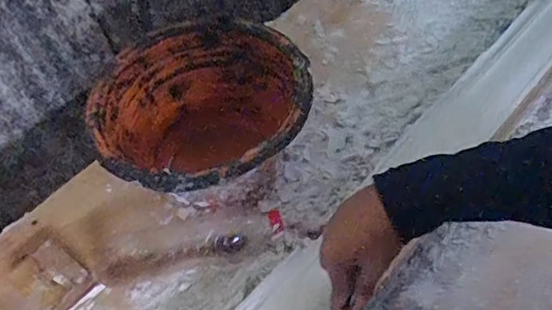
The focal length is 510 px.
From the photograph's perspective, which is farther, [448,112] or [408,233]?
[448,112]

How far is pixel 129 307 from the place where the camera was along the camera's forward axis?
2.007 feet

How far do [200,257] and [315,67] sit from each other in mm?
357

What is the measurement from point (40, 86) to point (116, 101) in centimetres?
63.8

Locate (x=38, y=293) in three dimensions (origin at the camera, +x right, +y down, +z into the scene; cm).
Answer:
(-28.1, 16.5, 60.4)

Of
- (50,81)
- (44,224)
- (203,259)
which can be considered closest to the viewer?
(203,259)

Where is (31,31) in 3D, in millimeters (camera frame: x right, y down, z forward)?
(-519, -263, 1089)

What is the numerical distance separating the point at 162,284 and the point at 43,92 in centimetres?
74.1

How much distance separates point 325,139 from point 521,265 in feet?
0.96

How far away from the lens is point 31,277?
61.4 cm

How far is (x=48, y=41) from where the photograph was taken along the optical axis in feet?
3.70

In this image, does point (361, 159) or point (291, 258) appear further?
point (361, 159)

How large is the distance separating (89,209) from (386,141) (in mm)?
417

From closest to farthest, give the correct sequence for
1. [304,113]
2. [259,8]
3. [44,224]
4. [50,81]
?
[304,113]
[44,224]
[50,81]
[259,8]

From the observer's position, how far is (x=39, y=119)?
1200 mm

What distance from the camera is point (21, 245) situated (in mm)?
674

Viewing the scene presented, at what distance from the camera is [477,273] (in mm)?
601

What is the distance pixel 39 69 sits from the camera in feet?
3.74

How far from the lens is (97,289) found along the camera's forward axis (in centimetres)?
62.5

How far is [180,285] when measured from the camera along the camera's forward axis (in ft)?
2.04

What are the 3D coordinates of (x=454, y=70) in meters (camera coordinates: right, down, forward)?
(0.267, -0.127, 0.772)

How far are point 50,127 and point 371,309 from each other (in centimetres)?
95.7

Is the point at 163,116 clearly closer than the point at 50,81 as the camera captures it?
Yes
